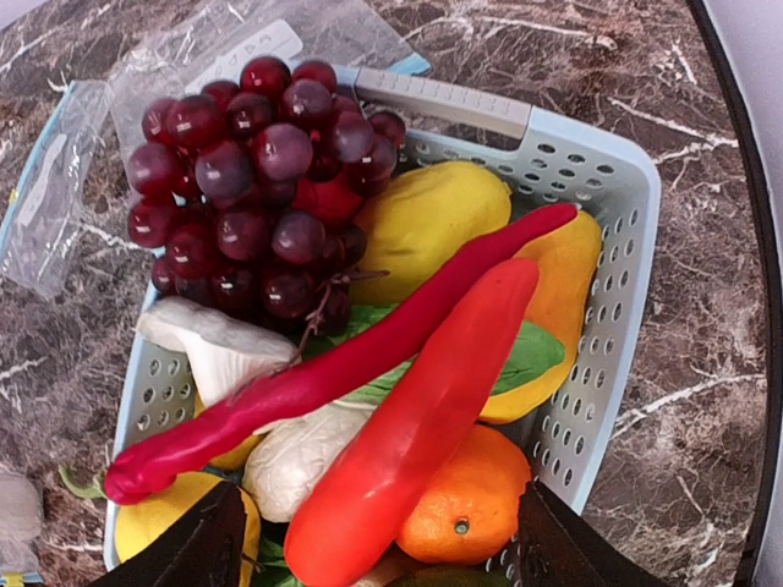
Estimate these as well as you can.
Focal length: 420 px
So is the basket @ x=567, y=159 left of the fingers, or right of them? Right.
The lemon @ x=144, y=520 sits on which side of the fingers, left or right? Left.
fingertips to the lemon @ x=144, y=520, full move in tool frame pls Left 10.9 centimetres / down 7.2 centimetres / forward 3.1 centimetres.
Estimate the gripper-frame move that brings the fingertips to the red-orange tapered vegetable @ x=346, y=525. Left 1.3 centimetres / down 5.8 centimetres / forward 3.2 centimetres.
